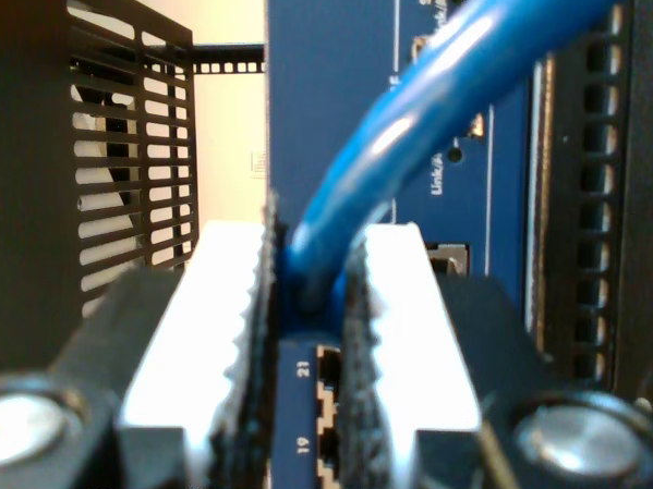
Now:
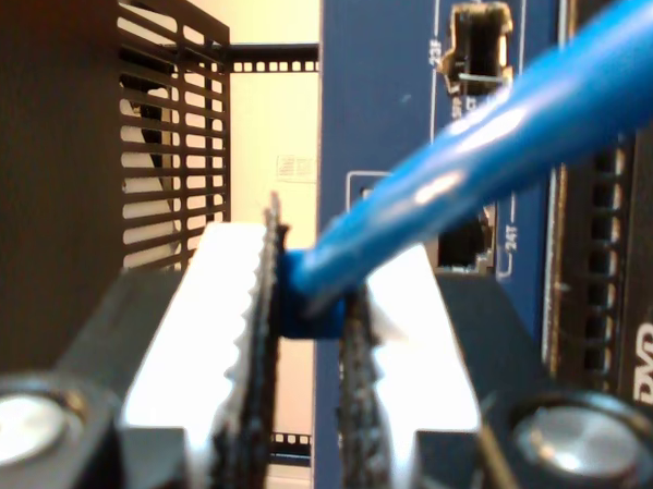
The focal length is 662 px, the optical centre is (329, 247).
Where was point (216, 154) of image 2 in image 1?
[181, 163]
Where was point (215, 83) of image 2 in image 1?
[178, 89]
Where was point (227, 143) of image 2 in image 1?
[192, 150]
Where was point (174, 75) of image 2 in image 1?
[133, 84]
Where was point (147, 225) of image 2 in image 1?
[106, 243]
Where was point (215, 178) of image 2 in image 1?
[181, 187]
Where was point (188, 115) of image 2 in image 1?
[148, 125]
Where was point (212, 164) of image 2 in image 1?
[177, 174]
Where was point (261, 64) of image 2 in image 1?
[229, 66]
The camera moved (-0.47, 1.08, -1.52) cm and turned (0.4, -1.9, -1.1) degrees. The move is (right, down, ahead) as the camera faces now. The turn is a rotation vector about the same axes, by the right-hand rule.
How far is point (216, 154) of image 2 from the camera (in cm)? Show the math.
In image 1: (181, 163)
Lens distortion: small
With the camera's turn undone = (181, 163) rotated by (-0.4, 1.9, 1.1) degrees = (206, 166)
Parallax in y = 166 − 154 = 12 px
Pixels from centre = 166 − 247 = -81 px
Depth = (focal length × move down − pixels from centre × move ahead) / parallax = (662 × 1.08 − (-81) × (-1.52)) / 12 = (714.96 − 123.12) / 12 = 591.84 / 12 = 49.3 cm
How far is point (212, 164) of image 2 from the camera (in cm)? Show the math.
In image 1: (177, 174)
Lens distortion: small
With the camera's turn undone = (177, 174) rotated by (-0.4, 1.9, 1.1) degrees = (201, 176)
Parallax in y = 176 − 164 = 12 px
Pixels from centre = 176 − 247 = -71 px
Depth = (focal length × move down − pixels from centre × move ahead) / parallax = (662 × 1.08 − (-71) × (-1.52)) / 12 = (714.96 − 107.92) / 12 = 607.04 / 12 = 50.6 cm
